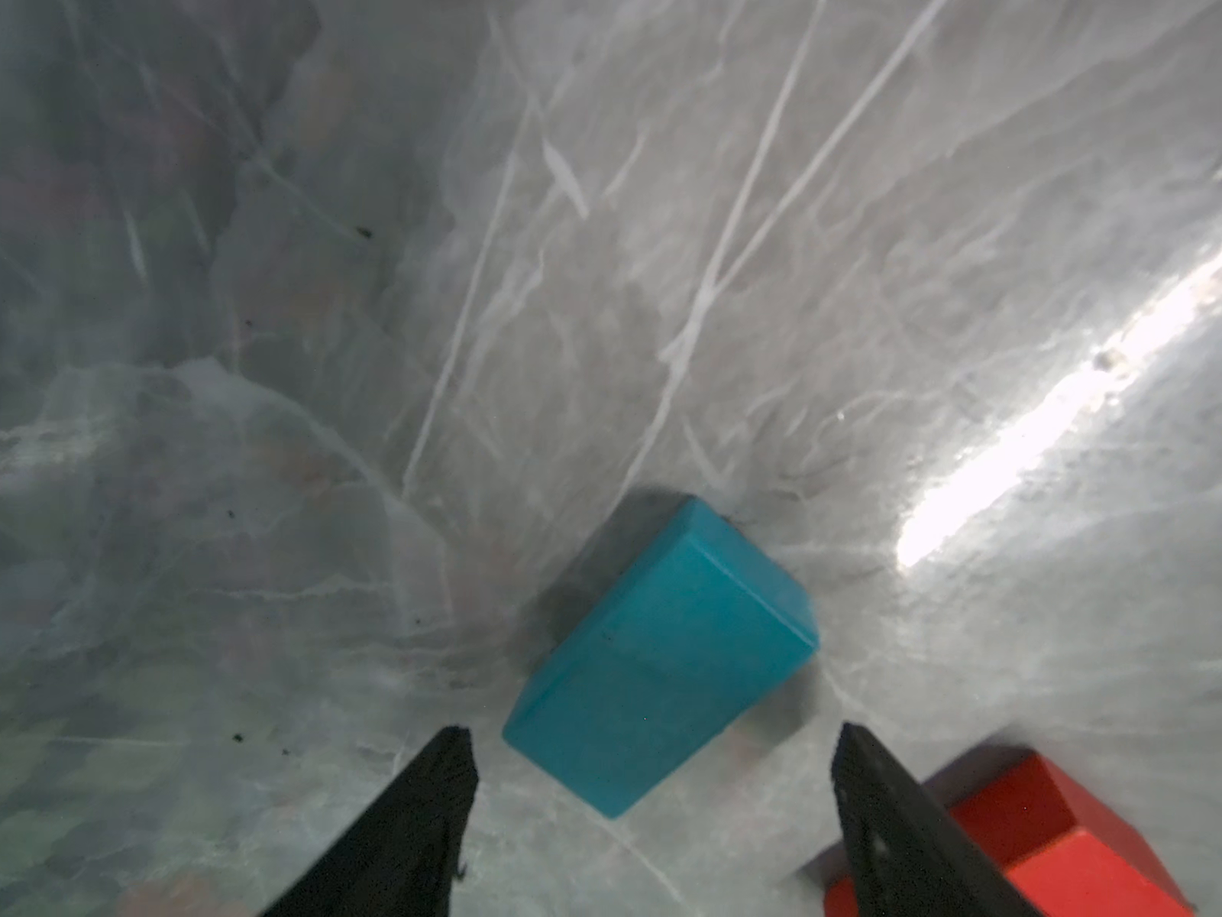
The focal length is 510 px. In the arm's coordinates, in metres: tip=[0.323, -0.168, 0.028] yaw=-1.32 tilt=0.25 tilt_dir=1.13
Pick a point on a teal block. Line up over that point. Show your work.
Teal block: at (657, 659)
Where the gripper would land: (670, 740)
Offset right in the picture ≈ -0.003 m
Offset up in the picture ≈ 0.018 m
Picture right, in the arm's axes = (cos(yaw), sin(yaw)) = (cos(-1.32), sin(-1.32)) = (0.248, -0.969)
Picture up, in the arm's axes = (-sin(yaw), cos(yaw)) = (0.969, 0.248)
Move = offset right × picture right + offset up × picture up = -0.003 × (0.248, -0.969) + 0.018 × (0.969, 0.248) = (0.017, 0.007) m
New position = tip + move = (0.323, -0.168) + (0.017, 0.007) = (0.340, -0.161) m
Length of the move = √(0.017² + 0.007²) = 0.018 m
Lined up to begin with (within 0.02 m)? 0.018 < 0.02, so yes
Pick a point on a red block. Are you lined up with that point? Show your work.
Red block: at (1063, 842)
Where the gripper would land: (670, 740)
Offset right in the picture ≈ 0.069 m
Offset up in the picture ≈ -0.009 m
Picture right, in the arm's axes = (cos(yaw), sin(yaw)) = (cos(-1.32), sin(-1.32)) = (0.248, -0.969)
Picture up, in the arm's axes = (-sin(yaw), cos(yaw)) = (0.969, 0.248)
Move = offset right × picture right + offset up × picture up = 0.069 × (0.248, -0.969) + (-0.009) × (0.969, 0.248) = (0.008, -0.069) m
New position = tip + move = (0.323, -0.168) + (0.008, -0.069) = (0.331, -0.237) m
Length of the move = √(0.008² + (-0.069)²) = 0.069 m
Lined up (within 0.02 m)? 0.069 ≥ 0.02, so no
